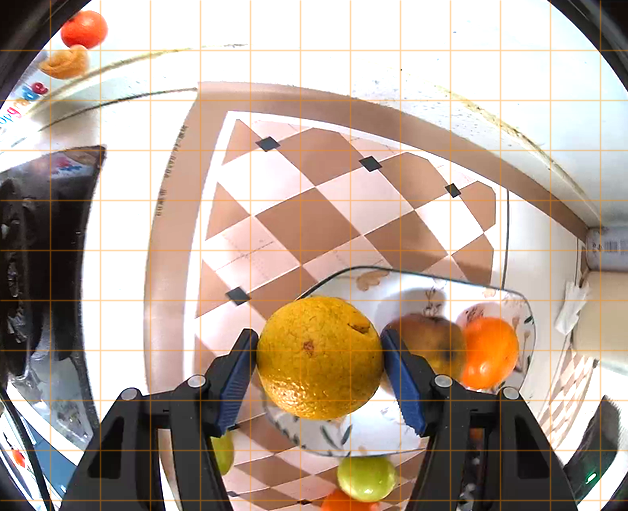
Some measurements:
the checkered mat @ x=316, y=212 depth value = 18.0cm
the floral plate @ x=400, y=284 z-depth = 16.1cm
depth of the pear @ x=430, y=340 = 12.2cm
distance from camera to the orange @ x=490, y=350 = 13.9cm
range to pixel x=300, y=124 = 18.0cm
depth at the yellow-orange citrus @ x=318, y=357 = 8.5cm
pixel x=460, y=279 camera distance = 19.1cm
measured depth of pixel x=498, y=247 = 19.7cm
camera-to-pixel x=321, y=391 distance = 8.4cm
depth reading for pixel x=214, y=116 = 17.3cm
